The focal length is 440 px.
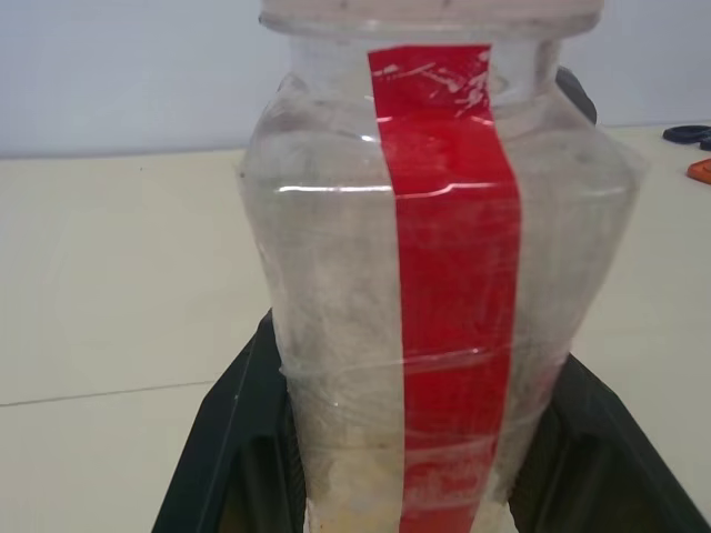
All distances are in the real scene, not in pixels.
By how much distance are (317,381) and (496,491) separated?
0.032 meters

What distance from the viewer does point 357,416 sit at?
0.062 m

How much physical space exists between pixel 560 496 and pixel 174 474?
0.172 ft

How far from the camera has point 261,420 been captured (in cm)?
6.0

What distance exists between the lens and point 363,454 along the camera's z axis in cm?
6.4

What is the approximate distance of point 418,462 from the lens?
6.3 cm

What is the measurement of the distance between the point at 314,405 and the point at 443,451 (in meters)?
0.019

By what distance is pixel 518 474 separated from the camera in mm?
67

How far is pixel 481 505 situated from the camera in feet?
0.221

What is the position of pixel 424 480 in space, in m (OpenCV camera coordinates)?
(0.009, 0.031, 0.064)

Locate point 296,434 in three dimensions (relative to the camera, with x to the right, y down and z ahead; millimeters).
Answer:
(-10, 25, 65)

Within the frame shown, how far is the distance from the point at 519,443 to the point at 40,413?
24.3cm

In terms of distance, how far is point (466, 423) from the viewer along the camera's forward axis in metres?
0.061

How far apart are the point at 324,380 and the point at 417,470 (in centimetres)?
1.9

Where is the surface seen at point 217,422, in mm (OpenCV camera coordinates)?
(-20, 22, 60)

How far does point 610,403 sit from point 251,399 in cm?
5.2

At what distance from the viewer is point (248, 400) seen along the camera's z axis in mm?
62

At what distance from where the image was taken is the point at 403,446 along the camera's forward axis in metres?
0.062
